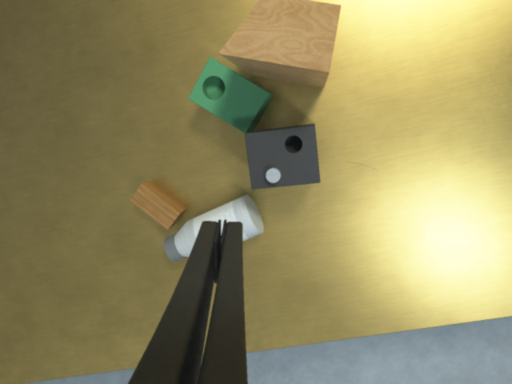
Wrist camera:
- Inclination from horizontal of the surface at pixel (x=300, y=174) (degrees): 0 degrees
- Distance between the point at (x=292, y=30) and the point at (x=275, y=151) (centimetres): 10.1 cm
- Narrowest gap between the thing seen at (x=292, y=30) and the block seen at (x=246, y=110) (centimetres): 0.5 cm
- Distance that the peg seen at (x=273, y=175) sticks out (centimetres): 0.6 cm
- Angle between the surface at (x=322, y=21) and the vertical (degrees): 30 degrees
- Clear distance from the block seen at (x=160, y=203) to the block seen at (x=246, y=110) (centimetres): 11.1 cm
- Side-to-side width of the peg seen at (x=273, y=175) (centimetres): 1.3 cm
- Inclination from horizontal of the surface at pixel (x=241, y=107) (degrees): 0 degrees
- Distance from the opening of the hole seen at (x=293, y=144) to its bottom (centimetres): 1.9 cm
